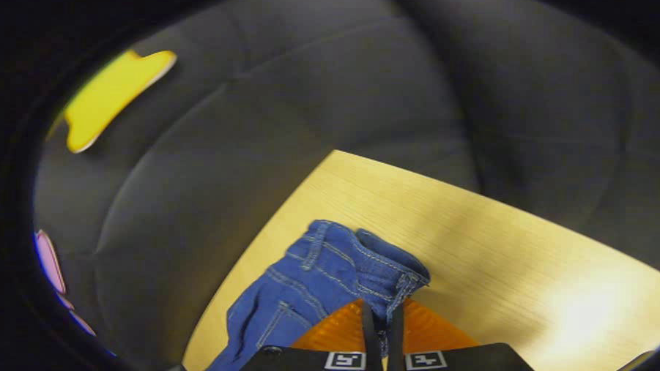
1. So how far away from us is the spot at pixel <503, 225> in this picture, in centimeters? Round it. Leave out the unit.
16
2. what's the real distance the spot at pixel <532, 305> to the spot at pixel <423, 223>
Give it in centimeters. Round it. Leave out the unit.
15
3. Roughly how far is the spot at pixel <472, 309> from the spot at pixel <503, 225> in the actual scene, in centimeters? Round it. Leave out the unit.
10
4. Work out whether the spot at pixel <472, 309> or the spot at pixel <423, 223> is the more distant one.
spot at pixel <423, 223>
